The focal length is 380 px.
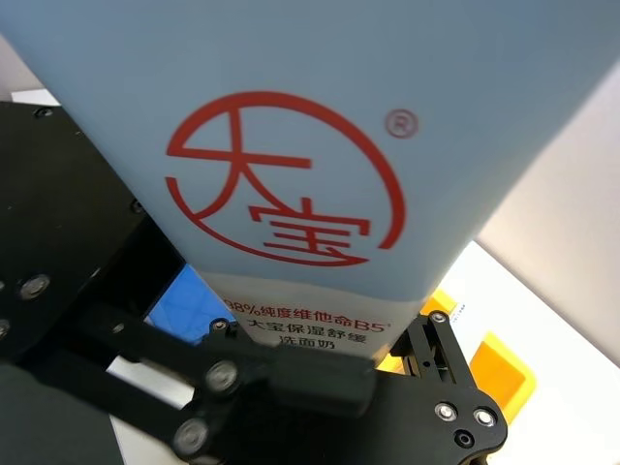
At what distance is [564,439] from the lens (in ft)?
1.216

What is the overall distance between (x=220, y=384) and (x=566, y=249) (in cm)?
49.3

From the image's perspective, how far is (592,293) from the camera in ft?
1.489

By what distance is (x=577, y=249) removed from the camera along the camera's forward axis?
0.450 meters

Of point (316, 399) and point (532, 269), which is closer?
point (316, 399)

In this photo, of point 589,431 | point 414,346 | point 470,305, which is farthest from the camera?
point 589,431

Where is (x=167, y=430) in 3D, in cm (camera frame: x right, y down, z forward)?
(-3.6, 4.9, 9.3)

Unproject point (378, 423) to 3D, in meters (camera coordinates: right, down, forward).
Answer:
(0.018, 0.052, 0.103)

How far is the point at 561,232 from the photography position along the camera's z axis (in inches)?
18.05

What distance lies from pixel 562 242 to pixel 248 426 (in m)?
0.487

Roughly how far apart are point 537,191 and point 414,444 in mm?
457

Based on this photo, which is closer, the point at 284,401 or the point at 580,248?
the point at 284,401

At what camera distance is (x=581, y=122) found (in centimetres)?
40.0

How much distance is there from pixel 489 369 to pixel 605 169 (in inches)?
9.68

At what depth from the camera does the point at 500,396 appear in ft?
1.166

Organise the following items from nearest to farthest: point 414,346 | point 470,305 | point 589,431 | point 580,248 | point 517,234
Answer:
point 414,346
point 470,305
point 589,431
point 580,248
point 517,234

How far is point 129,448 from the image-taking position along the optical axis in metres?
0.314

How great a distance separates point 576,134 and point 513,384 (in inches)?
10.73

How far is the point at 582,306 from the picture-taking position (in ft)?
1.538

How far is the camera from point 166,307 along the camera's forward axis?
0.406m

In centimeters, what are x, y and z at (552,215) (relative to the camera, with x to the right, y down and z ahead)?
(29.4, -2.0, 46.0)

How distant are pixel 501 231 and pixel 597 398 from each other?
0.221m

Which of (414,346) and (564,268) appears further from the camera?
(564,268)
